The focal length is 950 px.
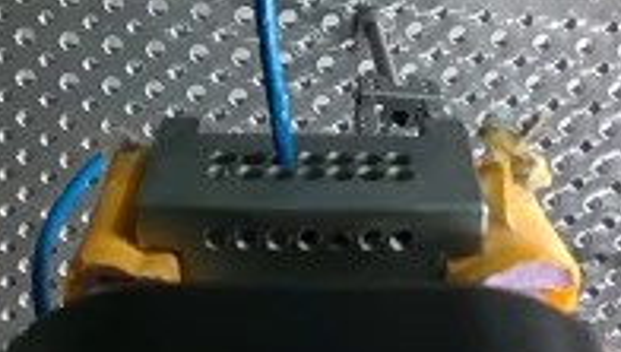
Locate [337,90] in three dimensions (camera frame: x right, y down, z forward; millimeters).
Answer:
(13, -41, 457)

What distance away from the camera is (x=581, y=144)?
1.549 ft

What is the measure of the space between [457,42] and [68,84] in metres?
0.187

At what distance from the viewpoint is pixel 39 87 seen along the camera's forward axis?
0.453 m

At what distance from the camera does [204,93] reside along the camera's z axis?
0.456 meters

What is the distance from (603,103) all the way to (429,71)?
8.7 cm

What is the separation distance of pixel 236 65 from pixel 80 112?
7.9 cm

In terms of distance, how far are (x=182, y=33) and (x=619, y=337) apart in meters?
0.280

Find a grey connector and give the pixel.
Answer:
[315, 214]

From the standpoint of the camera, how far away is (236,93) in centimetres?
45.8

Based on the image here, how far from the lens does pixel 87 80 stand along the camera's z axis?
0.452 meters

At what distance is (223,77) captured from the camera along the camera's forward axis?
456mm

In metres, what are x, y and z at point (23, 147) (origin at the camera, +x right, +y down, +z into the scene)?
(-0.140, -0.014, 0.465)

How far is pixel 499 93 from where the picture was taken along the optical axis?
458 millimetres

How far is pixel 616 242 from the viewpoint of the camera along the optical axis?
491 millimetres
